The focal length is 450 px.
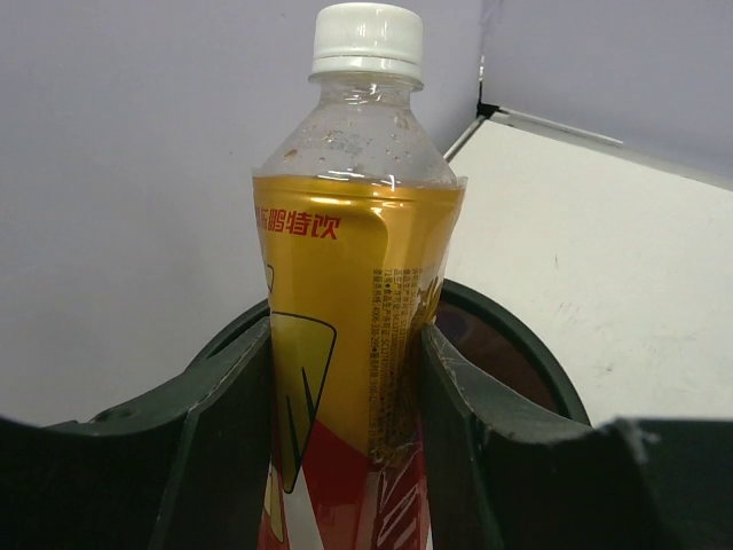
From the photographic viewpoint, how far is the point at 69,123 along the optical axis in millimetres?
279

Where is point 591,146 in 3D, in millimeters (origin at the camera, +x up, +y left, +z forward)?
(182, -309, 606)

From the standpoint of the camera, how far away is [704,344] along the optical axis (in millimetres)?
427

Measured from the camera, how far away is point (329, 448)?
0.125m

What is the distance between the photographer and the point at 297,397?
0.123 metres

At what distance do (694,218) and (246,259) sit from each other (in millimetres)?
502

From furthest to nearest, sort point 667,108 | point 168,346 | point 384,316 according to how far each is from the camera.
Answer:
1. point 667,108
2. point 168,346
3. point 384,316

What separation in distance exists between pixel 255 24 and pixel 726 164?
56.0cm

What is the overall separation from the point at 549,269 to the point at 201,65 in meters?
0.399

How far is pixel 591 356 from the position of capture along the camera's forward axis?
440 millimetres

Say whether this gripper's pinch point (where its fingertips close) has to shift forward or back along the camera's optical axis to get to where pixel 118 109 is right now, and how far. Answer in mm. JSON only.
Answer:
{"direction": "forward", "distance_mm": 149}

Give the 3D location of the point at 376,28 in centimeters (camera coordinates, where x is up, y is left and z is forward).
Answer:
(6.7, -0.3, 11.9)

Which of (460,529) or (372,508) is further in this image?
(372,508)

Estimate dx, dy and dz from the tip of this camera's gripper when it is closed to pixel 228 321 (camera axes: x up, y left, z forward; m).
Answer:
(-0.027, 0.139, 0.328)

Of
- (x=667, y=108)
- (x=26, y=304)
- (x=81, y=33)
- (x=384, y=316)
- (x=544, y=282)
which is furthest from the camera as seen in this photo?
(x=667, y=108)

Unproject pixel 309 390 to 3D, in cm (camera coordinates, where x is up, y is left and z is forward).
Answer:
(-2.9, 1.5, 12.1)

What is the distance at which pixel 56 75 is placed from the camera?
0.264 m

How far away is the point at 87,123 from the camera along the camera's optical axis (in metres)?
0.288

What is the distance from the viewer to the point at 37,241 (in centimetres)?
29.5

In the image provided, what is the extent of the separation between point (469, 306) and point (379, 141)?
117mm

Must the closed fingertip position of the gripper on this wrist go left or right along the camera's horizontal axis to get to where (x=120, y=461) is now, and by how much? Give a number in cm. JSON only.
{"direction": "left", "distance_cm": 2.3}

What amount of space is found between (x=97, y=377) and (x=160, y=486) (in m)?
0.379

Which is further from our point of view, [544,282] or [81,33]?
[544,282]

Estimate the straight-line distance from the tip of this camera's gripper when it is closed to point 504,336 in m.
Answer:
0.091

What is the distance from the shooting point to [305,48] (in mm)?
399

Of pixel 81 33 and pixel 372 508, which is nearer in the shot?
pixel 372 508

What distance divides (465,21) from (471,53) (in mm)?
55
